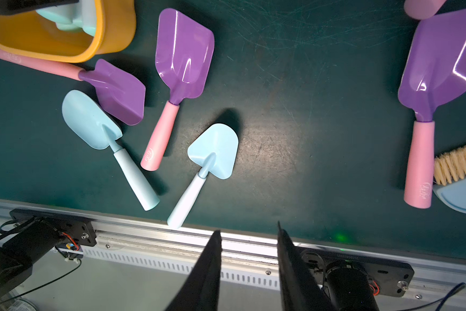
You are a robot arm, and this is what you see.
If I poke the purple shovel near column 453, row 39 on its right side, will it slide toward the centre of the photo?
yes
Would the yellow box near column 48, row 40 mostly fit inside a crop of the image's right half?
no
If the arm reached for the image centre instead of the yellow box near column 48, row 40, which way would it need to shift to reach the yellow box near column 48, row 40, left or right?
left
